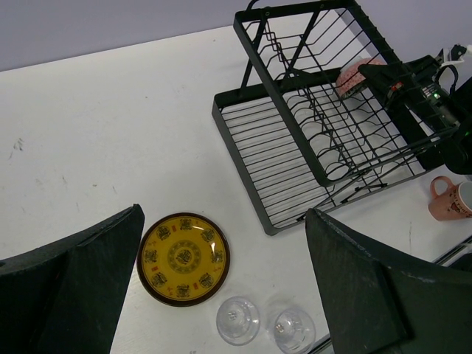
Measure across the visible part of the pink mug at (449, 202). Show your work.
Actual span ≈ 8.3 cm
Edge pixels: (449, 179), (449, 220)
Span in pixels = 220 − 179 = 41 px
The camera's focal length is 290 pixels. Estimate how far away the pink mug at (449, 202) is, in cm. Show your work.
Depth = focal length × actual span / span in pixels = 290 × 8.3 / 41 = 58.7 cm
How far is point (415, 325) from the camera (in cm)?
6.0
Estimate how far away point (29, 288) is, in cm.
7.0
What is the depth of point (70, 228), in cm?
47.5
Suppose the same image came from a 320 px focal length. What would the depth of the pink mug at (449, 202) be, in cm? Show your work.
Depth = focal length × actual span / span in pixels = 320 × 8.3 / 41 = 64.8 cm
